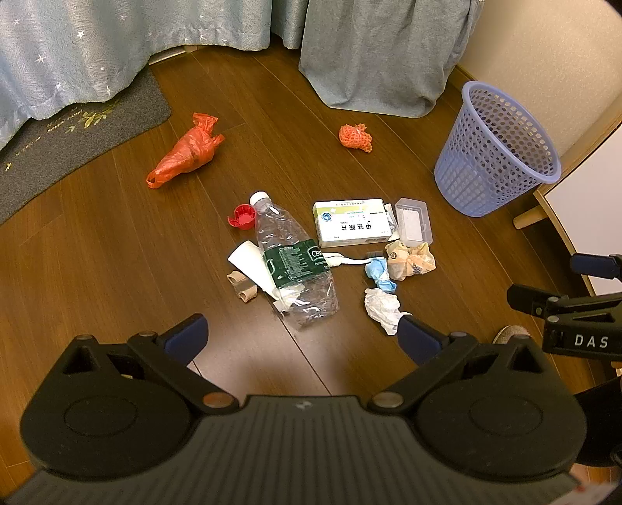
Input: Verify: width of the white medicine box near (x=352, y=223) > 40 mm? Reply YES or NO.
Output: YES
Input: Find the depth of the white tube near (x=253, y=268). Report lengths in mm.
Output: 397
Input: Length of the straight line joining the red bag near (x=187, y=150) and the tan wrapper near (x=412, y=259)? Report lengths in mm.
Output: 416
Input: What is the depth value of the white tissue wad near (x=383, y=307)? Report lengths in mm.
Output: 411
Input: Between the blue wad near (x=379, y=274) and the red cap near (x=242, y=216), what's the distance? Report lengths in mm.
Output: 237
